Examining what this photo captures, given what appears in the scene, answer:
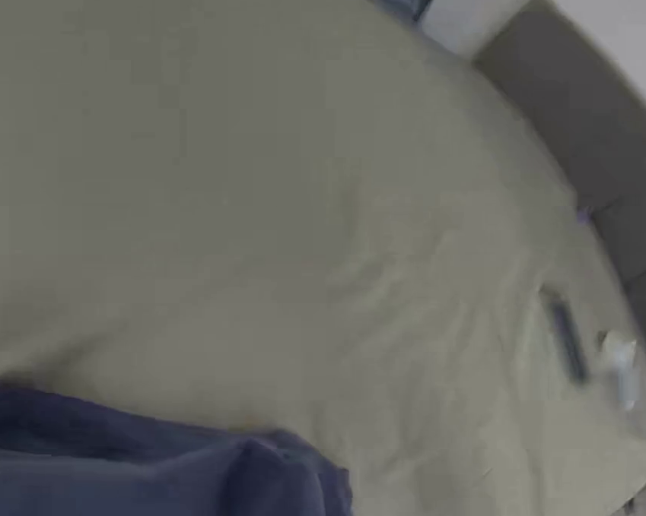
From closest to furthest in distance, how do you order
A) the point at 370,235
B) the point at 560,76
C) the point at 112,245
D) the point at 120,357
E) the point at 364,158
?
the point at 120,357
the point at 112,245
the point at 370,235
the point at 364,158
the point at 560,76

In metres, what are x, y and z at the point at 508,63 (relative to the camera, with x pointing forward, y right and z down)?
(1.050, 0.488, -0.550)

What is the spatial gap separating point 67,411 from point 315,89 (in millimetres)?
410

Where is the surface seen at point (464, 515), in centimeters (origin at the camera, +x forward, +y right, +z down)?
(26.5, 10.6, 18.4)

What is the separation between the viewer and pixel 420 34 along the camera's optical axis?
100.4 centimetres

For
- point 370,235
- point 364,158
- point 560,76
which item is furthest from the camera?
point 560,76

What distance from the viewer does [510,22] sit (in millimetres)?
1066

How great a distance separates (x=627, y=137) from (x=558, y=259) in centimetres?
41.1

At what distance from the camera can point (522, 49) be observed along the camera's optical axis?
40.21 inches

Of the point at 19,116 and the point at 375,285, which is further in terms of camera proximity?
the point at 375,285

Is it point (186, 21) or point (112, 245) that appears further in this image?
point (186, 21)

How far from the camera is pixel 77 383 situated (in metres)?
0.173

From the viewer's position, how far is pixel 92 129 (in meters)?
0.259

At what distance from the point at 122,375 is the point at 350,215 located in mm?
233

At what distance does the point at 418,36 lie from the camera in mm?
975

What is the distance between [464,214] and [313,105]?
0.709 ft

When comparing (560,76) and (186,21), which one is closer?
(186,21)

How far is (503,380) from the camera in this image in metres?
0.379

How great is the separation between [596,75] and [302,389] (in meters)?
1.032

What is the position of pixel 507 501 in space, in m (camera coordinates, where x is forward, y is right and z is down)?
(0.298, 0.157, 0.197)

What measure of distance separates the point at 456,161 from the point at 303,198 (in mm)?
326

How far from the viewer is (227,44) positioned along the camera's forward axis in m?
0.423

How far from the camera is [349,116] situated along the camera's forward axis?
47.1 cm
